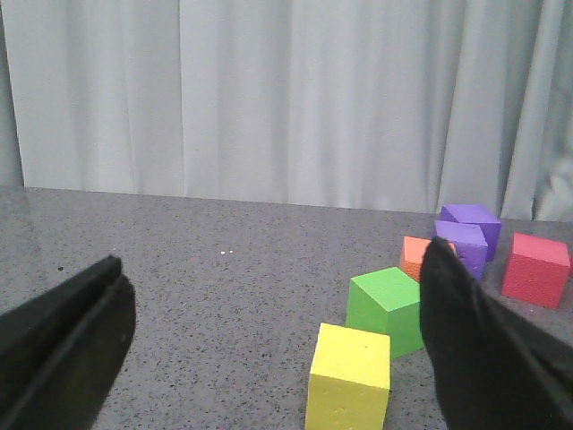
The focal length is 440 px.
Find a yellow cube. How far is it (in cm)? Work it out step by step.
Location: (349, 382)
Edges: (310, 375), (389, 388)
Size in pixels = sqrt((389 - 310)**2 + (388 - 375)**2) = 80 px
True size ~ 5.9 cm
Depth = focal length * true size / size in pixels = 440 * 5.9 / 80 = 32.5 cm
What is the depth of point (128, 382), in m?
0.395
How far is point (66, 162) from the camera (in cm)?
78.4
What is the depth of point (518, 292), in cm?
53.4
